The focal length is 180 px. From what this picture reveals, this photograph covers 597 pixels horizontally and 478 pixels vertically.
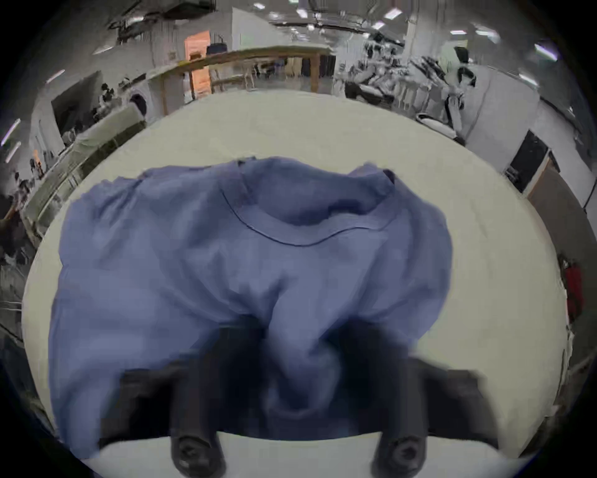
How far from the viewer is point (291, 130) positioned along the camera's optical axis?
315 mm

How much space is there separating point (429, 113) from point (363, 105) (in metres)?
3.977

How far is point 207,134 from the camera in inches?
12.17

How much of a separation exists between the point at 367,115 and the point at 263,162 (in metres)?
0.516

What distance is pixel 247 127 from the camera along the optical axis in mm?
325

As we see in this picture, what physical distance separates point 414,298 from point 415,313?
0.021 metres

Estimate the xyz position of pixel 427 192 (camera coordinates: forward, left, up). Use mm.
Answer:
(230, -207, 76)

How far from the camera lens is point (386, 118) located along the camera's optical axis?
1.602 ft

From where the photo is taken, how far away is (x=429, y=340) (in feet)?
0.370

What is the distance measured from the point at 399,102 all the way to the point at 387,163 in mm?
4545

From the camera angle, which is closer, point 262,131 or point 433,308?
point 433,308

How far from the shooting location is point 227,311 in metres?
0.142

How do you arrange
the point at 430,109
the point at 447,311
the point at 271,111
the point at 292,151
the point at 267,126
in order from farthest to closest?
1. the point at 430,109
2. the point at 271,111
3. the point at 267,126
4. the point at 292,151
5. the point at 447,311

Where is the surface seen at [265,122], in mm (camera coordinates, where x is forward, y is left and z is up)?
(343, 77, 267)

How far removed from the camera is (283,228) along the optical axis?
0.185 m

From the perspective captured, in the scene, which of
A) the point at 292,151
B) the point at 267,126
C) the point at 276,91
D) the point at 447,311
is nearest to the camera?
the point at 447,311

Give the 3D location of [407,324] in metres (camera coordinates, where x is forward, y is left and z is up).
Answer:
(0.122, -0.093, -0.072)

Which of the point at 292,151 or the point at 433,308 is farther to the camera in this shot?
the point at 292,151

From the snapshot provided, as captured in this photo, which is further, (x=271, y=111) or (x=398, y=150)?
(x=271, y=111)

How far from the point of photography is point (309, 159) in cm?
24.8

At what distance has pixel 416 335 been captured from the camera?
12.2 cm

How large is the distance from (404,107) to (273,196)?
4684 mm

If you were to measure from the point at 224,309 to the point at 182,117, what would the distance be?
66.5 cm
